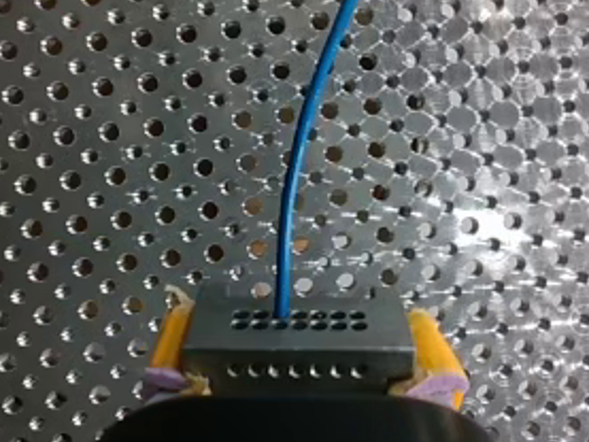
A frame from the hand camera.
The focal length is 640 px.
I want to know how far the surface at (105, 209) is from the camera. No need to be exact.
29 centimeters
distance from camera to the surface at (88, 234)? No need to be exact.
29 centimeters
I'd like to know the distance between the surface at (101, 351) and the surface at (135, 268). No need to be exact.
4 centimeters
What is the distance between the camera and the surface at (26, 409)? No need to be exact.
30 centimeters
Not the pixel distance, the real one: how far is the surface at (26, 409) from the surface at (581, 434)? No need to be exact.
26 centimeters
